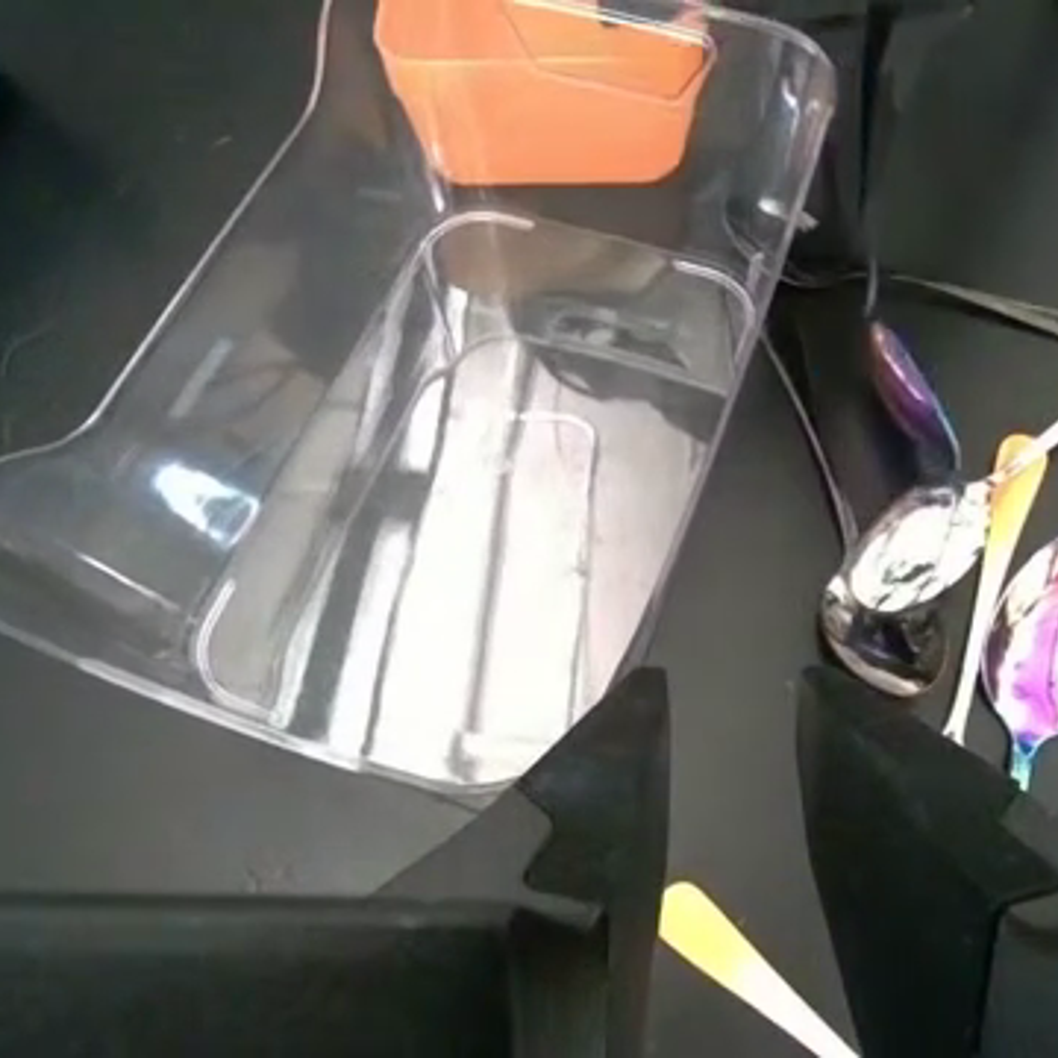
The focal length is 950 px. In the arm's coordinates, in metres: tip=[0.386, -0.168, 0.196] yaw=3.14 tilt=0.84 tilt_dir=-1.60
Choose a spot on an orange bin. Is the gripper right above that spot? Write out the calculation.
Orange bin: at (551, 86)
Spot straight below the gripper: (658, 915)
Error right in the picture ~ -0.040 m
Error up in the picture ~ 0.295 m
Picture right, in the arm's axes = (cos(yaw), sin(yaw)) = (cos(3.14), sin(3.14)) = (-1.000, 0.002)
Picture up, in the arm's axes = (-sin(yaw), cos(yaw)) = (-0.002, -1.000)
Move = error right * picture right + error up * picture up = -0.040 * (-1.000, 0.002) + 0.295 * (-0.002, -1.000) = (0.039, -0.295) m
New position = tip + move = (0.386, -0.168) + (0.039, -0.295) = (0.425, -0.463) m
Length of the move = sqrt(0.039**2 + (-0.295)**2) = 0.298 m
Lined up (within 0.02 m)? 0.298 >= 0.02, so no
